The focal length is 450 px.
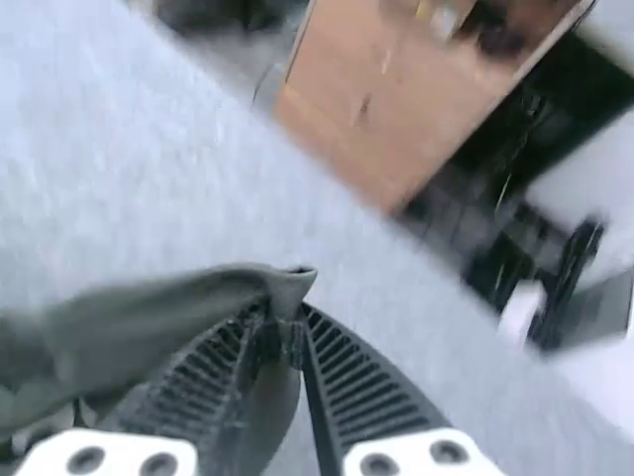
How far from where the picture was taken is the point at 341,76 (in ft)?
3.544

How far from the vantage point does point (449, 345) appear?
17.26 inches

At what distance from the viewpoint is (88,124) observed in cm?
43.8

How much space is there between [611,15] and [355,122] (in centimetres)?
68.9

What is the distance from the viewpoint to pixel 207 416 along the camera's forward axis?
0.281 feet

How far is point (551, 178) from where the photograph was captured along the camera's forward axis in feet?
5.043

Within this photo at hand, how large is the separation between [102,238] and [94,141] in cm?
10.5

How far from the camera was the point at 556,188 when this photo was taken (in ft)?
5.085

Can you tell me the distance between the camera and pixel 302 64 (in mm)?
1113

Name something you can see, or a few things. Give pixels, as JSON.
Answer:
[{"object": "shirt", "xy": [149, 307]}]

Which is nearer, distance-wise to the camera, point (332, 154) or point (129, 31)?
point (129, 31)

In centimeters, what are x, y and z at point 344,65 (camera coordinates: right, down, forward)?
(7.7, -38.8, 105.5)

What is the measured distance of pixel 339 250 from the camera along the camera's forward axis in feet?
1.484

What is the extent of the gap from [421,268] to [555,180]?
1295mm

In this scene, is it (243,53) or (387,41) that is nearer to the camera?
(387,41)

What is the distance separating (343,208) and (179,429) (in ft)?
1.333

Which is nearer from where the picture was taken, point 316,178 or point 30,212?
point 30,212

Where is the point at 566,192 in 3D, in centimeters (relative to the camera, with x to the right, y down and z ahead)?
(86.9, -13.3, 154.2)
